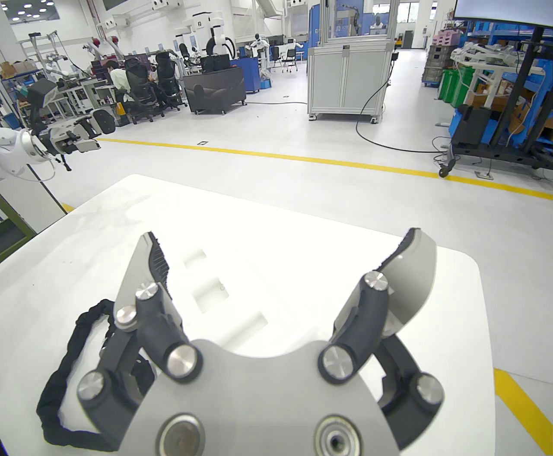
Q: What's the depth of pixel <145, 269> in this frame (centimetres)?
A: Roughly 9.6 centimetres.
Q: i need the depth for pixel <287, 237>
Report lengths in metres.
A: Roughly 0.445 metres.
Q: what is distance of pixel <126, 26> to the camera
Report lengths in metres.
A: Roughly 5.115 metres.
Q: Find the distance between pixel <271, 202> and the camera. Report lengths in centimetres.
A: Roughly 156.7 centimetres.
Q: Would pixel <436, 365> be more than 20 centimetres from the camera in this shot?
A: Yes.
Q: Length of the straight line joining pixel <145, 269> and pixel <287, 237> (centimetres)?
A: Roughly 36.4 centimetres.
